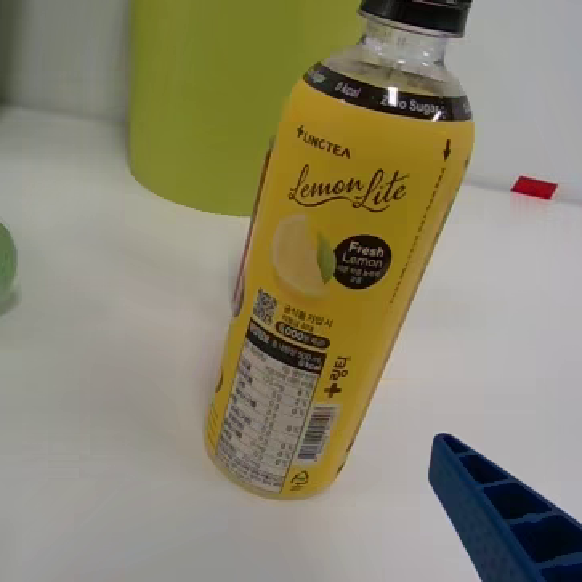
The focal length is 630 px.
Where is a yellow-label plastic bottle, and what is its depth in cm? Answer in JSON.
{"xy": [361, 173], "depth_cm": 18.5}
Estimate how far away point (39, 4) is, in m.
0.57
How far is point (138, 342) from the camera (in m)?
0.34
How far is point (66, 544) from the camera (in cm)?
22.9
